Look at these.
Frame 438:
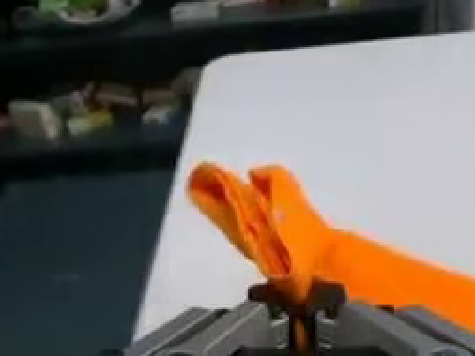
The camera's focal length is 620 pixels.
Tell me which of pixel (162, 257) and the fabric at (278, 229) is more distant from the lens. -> pixel (162, 257)
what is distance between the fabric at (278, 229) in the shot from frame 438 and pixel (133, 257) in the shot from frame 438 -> 1483 mm
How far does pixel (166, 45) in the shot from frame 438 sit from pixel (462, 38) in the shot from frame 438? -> 1496 mm
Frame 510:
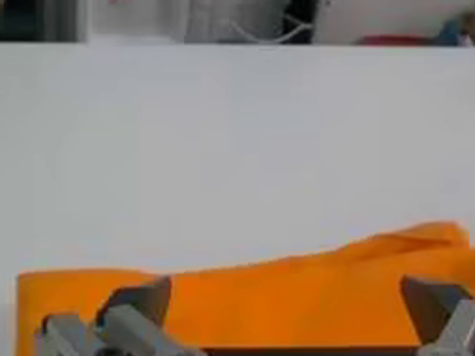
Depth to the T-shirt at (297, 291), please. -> 334 mm
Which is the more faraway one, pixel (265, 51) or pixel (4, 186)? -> pixel (265, 51)
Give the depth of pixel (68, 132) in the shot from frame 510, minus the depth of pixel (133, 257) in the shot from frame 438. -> -1212 mm
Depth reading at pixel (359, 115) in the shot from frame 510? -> 593 mm
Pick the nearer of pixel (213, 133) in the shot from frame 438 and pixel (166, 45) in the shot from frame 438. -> pixel (213, 133) in the shot from frame 438
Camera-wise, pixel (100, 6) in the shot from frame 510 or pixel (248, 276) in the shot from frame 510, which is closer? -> pixel (248, 276) in the shot from frame 510
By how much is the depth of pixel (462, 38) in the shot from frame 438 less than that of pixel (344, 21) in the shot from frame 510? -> 1716 mm
